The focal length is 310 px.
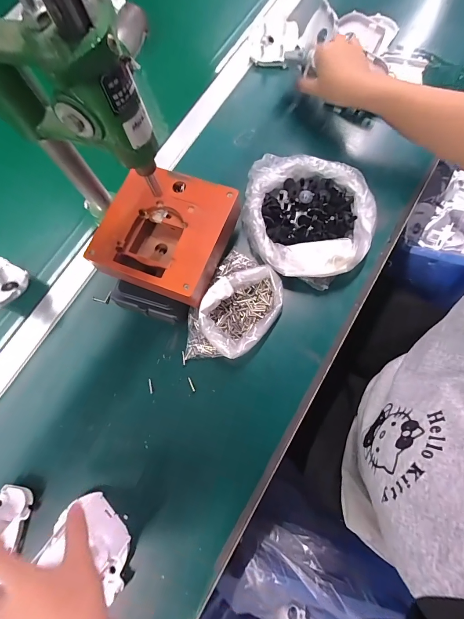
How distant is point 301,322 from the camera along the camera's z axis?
0.40 m

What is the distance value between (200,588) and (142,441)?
164 mm

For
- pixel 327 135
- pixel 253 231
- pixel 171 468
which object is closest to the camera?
pixel 171 468

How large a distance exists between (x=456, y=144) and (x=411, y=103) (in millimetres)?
75

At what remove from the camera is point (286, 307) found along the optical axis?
1.328 ft

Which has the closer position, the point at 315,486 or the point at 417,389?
the point at 417,389

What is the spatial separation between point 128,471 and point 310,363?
25.6cm

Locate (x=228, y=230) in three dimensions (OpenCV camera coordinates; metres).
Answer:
(-0.005, -0.111, 0.429)

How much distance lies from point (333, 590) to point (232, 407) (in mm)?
296

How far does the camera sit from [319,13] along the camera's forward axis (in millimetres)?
486

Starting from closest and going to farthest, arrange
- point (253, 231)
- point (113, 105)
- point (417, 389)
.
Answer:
point (113, 105), point (417, 389), point (253, 231)

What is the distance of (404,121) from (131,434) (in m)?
0.53

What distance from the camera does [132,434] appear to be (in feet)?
1.24

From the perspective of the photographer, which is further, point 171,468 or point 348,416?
point 348,416

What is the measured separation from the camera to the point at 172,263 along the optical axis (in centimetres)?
36.1

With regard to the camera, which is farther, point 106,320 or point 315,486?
point 315,486

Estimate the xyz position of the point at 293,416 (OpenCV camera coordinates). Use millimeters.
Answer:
(75, 130, 371)

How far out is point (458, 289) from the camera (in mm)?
560

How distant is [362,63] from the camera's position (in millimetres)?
410

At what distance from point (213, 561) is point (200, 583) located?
2.4 centimetres

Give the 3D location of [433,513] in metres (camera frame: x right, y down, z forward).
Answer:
(0.131, 0.132, 0.198)

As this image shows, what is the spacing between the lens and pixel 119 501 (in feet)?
1.16

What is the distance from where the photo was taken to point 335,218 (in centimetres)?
41.6
